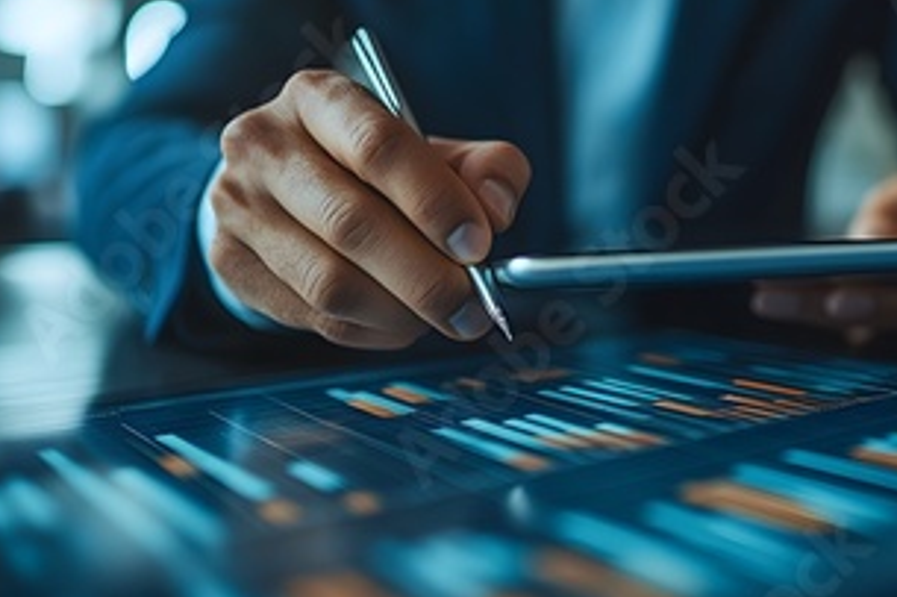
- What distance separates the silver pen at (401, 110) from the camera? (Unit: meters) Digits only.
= 0.597
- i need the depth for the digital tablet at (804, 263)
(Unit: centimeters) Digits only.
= 60.8
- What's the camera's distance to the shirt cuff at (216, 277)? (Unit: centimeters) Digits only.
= 65.7
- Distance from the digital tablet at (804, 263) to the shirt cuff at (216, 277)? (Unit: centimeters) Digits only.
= 24.2
